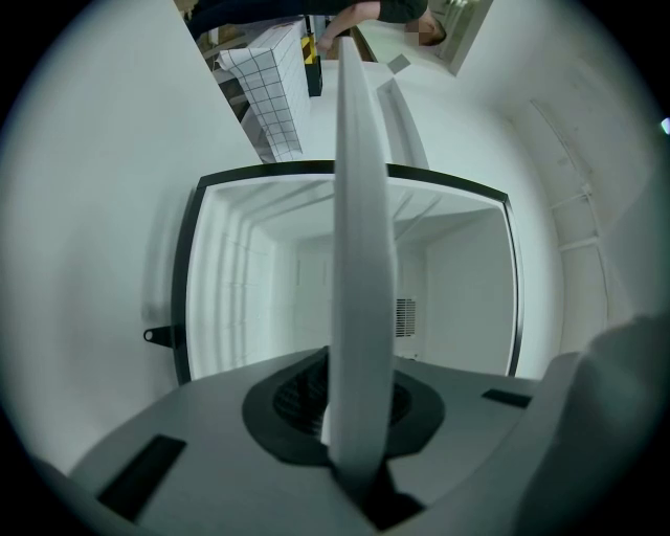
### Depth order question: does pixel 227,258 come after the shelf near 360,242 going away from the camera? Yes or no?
yes

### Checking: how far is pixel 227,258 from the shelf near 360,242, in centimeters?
22.3 centimeters

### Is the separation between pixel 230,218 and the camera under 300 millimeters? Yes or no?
yes

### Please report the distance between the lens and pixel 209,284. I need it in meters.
0.172 meters

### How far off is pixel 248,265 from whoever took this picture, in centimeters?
26.2 centimeters

